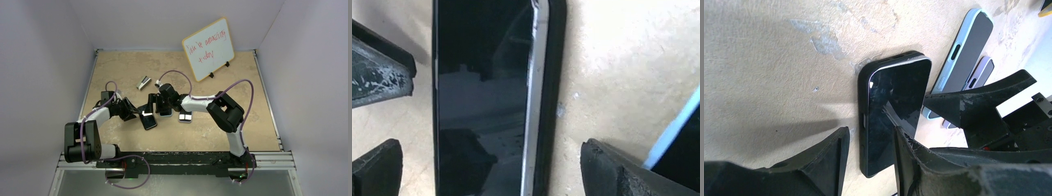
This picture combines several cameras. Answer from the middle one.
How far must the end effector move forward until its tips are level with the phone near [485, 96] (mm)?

Still 31 millimetres.

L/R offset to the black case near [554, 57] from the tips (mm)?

Just about 27 millimetres right.

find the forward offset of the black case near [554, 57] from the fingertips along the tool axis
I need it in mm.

The black case near [554, 57]: 28 millimetres.

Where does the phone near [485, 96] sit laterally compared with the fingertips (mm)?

It's 3 millimetres left.

